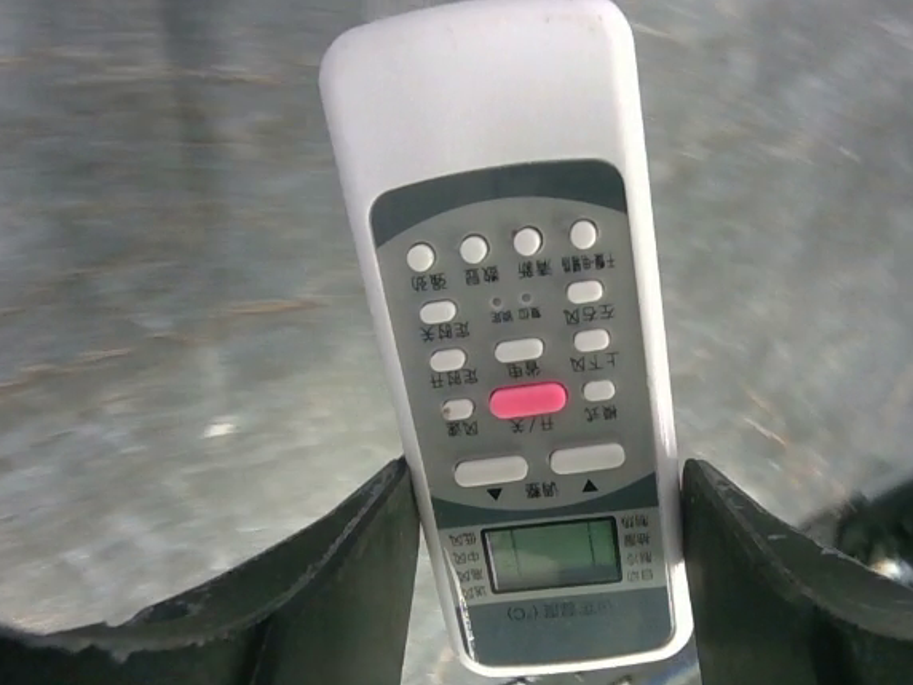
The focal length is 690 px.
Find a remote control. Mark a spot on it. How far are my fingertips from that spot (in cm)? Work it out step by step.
Where the fingertips would meet: pixel (551, 470), depth ≈ 14.9 cm
Remote control: pixel (481, 90), depth ≈ 11.1 cm
Ahead = object depth − fingertip depth = 11.1 − 14.9 = -3.8 cm
Right of the fingertips ≈ -1.1 cm
Down from the fingertips ≈ -6.6 cm
Straight-line distance = √(ahead² + right² + down²) = √((-3.8)² + (-1.1)² + (-6.6)²) = 7.7 cm
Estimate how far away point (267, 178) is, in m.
0.161
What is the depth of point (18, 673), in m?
0.040
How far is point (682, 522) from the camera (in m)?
0.136
